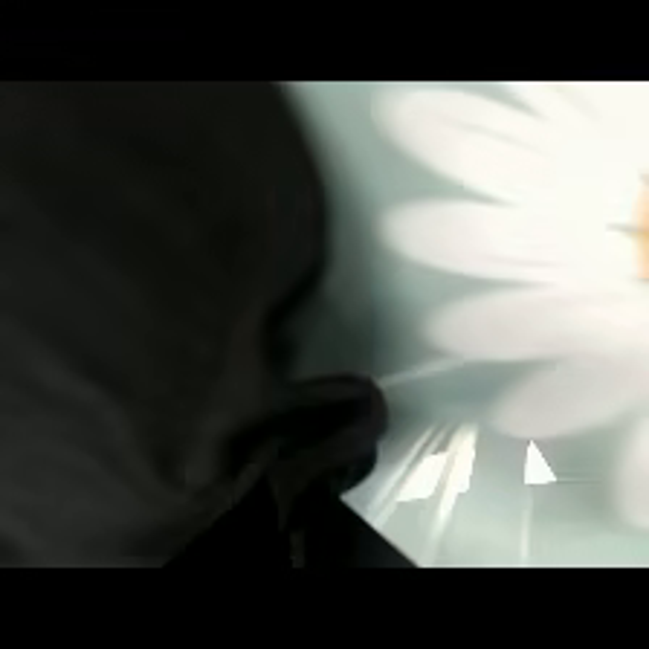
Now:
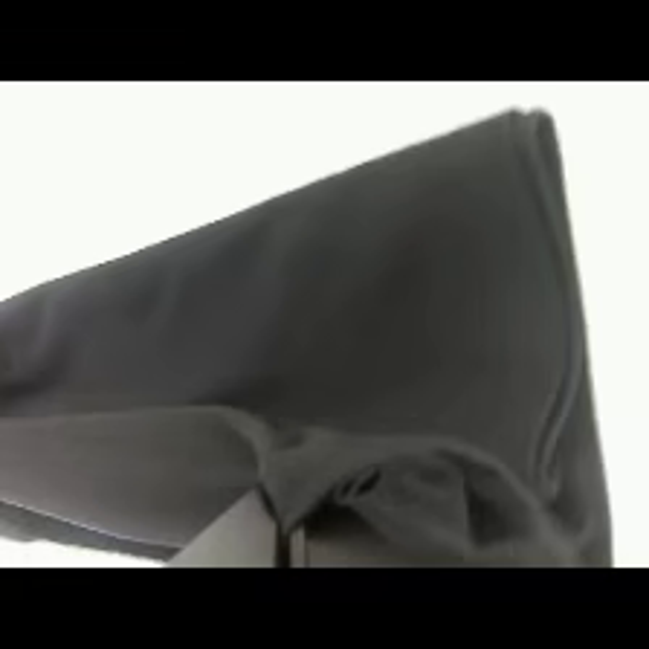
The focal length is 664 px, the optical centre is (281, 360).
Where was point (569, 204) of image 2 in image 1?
out of view
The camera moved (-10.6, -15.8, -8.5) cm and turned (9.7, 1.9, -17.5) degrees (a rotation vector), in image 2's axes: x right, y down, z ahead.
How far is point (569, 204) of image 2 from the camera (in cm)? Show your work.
Match in image 1: out of view, so can't triangulate
Estimated depth ≈ 19.7 cm
